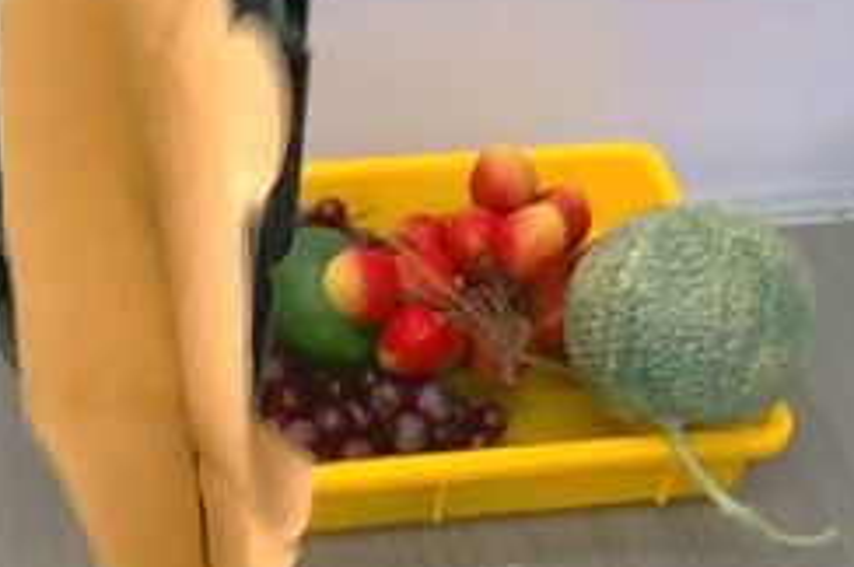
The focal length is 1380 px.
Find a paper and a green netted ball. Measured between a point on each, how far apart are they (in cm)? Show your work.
Paper: at (141, 99), depth ≈ 13.5 cm
Green netted ball: at (694, 295), depth ≈ 64.1 cm
Difference across the image ≈ 21.8 cm
Depth difference = 64.1 − 13.5 = 50.6 cm
Distance = √(difference across the image² + depth difference²) = √(21.8² + 50.6²) = 55.1 cm
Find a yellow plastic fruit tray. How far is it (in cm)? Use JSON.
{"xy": [572, 453], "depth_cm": 69.7}
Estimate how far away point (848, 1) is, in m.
0.867
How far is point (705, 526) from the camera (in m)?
0.742
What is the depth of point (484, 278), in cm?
71.2
